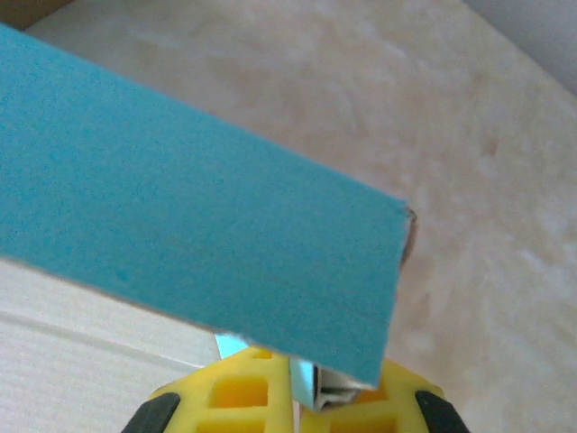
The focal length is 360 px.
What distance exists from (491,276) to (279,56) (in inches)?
6.88

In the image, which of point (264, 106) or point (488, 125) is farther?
point (488, 125)

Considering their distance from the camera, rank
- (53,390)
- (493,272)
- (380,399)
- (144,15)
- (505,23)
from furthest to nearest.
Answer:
(505,23) > (493,272) > (144,15) > (53,390) > (380,399)

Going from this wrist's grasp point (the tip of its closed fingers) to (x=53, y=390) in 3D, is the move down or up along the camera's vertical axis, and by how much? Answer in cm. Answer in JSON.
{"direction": "down", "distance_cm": 3.3}

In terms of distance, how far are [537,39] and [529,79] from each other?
1.52 inches

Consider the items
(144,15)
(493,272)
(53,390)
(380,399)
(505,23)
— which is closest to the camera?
(380,399)

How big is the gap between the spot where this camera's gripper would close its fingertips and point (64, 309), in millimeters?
109

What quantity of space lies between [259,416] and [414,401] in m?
0.026

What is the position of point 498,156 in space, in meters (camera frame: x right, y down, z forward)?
(0.133, -0.040, 0.223)

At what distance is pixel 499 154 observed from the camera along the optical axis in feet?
0.734

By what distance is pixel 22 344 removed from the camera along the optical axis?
141 mm

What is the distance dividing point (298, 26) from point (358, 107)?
0.058m

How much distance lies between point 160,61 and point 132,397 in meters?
0.157

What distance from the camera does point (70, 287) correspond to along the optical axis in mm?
149

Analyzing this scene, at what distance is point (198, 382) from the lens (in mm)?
67

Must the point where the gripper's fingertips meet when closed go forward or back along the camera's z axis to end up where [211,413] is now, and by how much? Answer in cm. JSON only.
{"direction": "back", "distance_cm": 3.5}

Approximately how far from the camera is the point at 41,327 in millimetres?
144

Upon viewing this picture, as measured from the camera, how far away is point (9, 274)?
5.68 inches

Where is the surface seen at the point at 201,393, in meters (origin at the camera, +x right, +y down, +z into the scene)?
(-0.016, 0.031, 0.064)

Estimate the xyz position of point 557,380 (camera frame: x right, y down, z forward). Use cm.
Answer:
(15.7, 9.3, 20.4)

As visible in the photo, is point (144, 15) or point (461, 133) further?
point (461, 133)

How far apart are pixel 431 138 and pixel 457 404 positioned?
14.9cm

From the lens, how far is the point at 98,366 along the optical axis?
0.147m

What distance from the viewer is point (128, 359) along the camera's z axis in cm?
15.0

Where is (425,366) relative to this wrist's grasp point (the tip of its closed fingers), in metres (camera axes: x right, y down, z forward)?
(0.071, 0.041, 0.091)

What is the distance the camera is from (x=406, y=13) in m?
0.225
